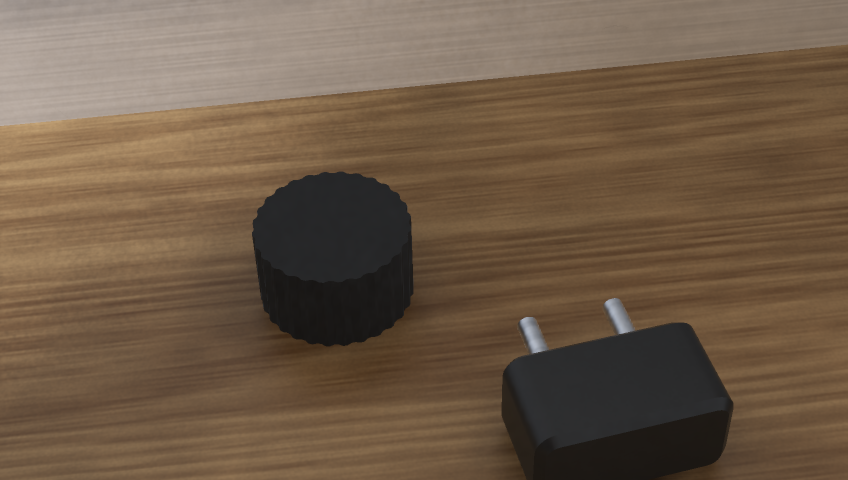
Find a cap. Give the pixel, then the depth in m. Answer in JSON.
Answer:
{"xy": [334, 258], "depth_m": 0.311}

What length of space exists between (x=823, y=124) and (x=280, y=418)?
0.522ft

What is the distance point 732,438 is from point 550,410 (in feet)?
0.147

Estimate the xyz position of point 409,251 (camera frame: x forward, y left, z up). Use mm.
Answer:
(320, 3, -2)

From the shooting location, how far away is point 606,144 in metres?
0.365

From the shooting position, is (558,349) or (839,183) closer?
(558,349)

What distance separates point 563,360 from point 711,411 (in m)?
0.030

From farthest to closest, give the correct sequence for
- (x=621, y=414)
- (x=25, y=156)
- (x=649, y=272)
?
1. (x=25, y=156)
2. (x=649, y=272)
3. (x=621, y=414)

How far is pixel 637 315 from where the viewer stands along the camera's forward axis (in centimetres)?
32.5

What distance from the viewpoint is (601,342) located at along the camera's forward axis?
0.291 m

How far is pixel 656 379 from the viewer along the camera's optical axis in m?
0.284

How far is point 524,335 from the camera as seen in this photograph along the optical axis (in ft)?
1.002

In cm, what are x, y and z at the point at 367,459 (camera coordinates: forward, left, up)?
(29.8, 1.1, -4.5)

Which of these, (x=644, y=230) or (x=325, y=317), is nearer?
(x=325, y=317)

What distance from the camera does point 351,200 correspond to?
323 mm

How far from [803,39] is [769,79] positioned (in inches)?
3.47

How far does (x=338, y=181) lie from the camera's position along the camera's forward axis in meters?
0.328

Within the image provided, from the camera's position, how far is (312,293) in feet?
1.015
